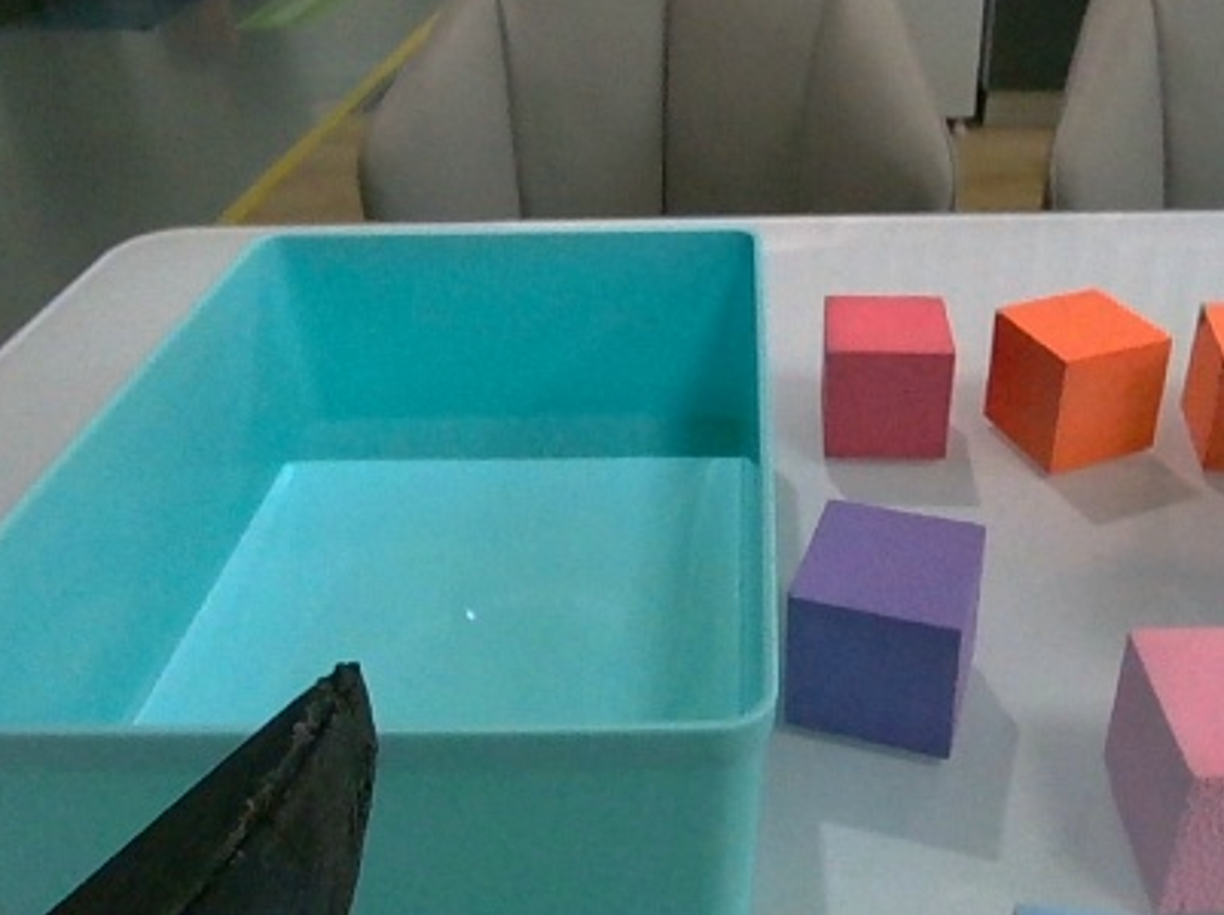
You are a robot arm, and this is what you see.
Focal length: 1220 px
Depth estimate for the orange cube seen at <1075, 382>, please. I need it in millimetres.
544
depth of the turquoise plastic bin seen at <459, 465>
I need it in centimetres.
57.8
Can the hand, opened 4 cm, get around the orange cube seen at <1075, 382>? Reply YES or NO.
NO
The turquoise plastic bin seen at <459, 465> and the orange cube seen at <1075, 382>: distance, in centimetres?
28.7
